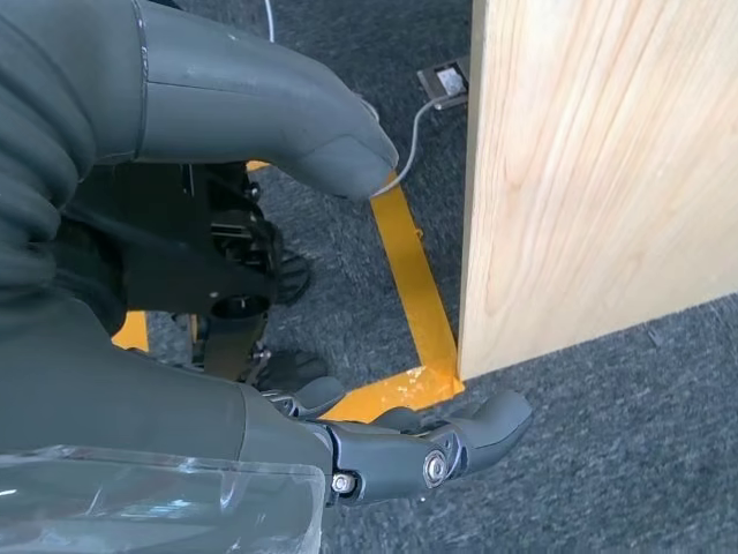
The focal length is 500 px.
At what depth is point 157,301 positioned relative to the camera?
0.358 m

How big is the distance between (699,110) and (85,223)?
356 mm

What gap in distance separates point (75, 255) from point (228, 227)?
0.121 meters

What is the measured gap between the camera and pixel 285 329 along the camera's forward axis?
79.3 centimetres

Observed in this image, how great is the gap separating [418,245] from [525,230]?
18.12 inches

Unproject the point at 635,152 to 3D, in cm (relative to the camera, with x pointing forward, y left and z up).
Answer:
(30.8, -17.1, 7.9)

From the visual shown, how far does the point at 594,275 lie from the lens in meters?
0.483

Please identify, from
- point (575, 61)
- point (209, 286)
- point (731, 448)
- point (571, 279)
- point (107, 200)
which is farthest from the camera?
point (731, 448)

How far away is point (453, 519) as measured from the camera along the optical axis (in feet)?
2.106

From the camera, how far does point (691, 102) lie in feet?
0.907

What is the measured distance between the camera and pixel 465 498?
0.651 metres

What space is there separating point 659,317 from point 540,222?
1.569 feet

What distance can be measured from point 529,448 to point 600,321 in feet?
0.648

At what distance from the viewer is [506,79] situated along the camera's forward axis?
0.742 feet

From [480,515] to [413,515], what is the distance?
0.088m

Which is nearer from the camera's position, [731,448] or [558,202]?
[558,202]

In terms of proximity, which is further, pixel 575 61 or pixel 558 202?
pixel 558 202

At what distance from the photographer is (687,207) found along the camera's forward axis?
0.400 metres

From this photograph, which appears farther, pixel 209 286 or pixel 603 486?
pixel 603 486

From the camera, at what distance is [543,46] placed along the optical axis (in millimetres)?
215

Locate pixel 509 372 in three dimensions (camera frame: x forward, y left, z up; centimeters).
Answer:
(71.2, -20.5, -13.9)

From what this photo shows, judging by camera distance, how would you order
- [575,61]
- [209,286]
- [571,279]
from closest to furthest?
[575,61]
[209,286]
[571,279]

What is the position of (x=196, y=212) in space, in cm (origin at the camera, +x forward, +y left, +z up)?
(34.6, 11.7, 4.4)
